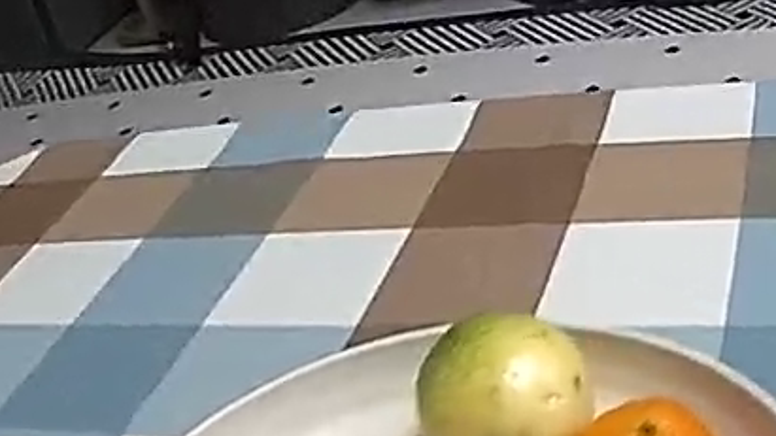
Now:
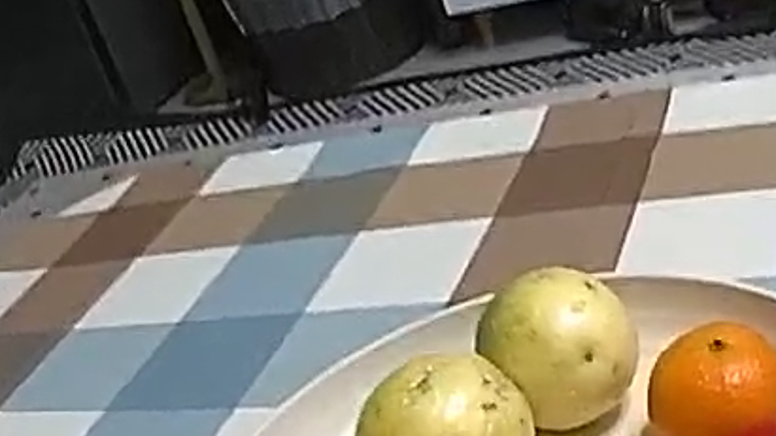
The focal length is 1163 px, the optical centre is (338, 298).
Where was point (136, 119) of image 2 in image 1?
[66, 58]
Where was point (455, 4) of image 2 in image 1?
out of view
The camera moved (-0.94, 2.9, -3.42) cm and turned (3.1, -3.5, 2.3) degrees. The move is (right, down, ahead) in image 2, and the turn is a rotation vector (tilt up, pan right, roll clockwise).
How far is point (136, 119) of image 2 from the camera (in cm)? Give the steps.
Match in image 1: (66, 58)
Lens distortion: too large to triangulate
Depth by eye ≈ 245.0 cm
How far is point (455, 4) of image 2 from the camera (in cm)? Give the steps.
Match in image 1: out of view, so can't triangulate
Depth by eye ≈ 210.7 cm
